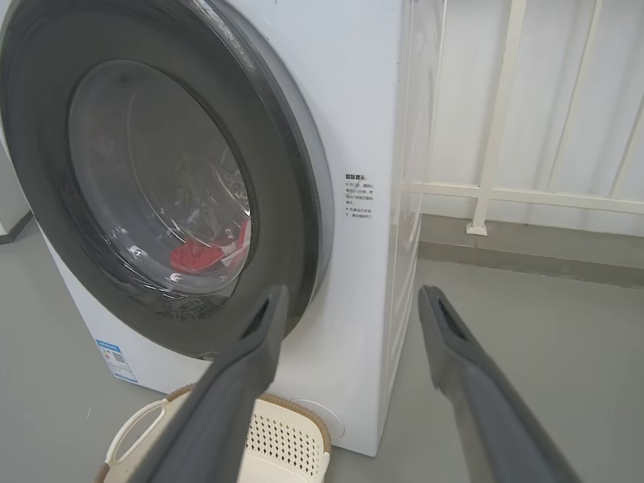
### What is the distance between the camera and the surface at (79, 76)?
16.1 inches from the camera.

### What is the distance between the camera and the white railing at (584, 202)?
42.5 inches from the camera.

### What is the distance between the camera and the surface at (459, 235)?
48.8 inches from the camera.

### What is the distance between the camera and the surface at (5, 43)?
15.2 inches from the camera.

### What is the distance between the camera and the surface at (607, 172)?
42.4 inches from the camera.

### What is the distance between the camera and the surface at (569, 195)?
43.6 inches from the camera.

